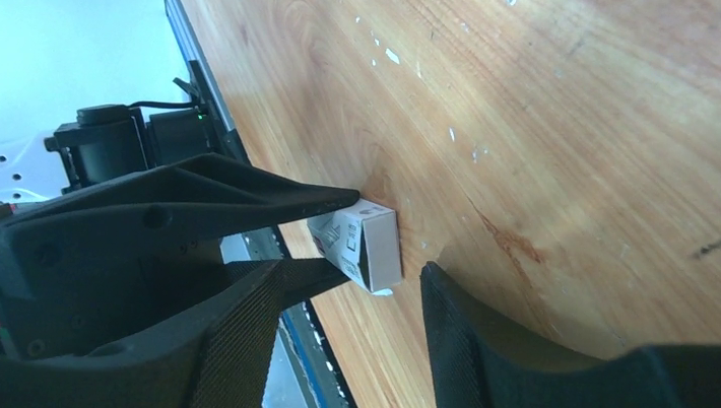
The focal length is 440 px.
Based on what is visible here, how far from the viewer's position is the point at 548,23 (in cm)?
9.1

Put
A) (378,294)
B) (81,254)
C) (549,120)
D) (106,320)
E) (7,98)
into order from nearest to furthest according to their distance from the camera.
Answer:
(549,120), (81,254), (106,320), (378,294), (7,98)

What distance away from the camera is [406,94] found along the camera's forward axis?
0.144 meters

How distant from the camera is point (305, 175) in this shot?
26.0 cm

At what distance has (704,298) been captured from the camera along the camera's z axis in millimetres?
75

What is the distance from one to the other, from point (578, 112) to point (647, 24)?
2.0cm

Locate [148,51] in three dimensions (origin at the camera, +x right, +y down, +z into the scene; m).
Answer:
(-0.341, -0.247, 0.712)

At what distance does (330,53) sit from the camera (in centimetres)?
18.9

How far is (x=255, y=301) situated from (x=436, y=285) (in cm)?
5.0

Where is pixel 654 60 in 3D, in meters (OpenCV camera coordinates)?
(0.050, -0.025, 0.074)

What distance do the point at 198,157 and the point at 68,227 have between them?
0.077 meters

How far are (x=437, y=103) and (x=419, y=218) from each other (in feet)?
0.140

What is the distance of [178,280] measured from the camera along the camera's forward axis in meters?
0.195

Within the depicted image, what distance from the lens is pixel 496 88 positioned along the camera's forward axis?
0.354 feet

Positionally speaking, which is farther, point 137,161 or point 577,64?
point 137,161

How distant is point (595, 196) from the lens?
90mm

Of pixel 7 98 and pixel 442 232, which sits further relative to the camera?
pixel 7 98

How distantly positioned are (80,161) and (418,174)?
38.6 centimetres

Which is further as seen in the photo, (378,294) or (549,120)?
(378,294)

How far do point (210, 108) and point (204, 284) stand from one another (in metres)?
0.326

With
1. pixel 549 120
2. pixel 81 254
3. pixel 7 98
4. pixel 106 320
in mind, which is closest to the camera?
pixel 549 120

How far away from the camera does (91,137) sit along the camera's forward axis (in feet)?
1.349

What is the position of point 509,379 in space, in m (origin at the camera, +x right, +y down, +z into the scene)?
(0.021, 0.024, 0.060)
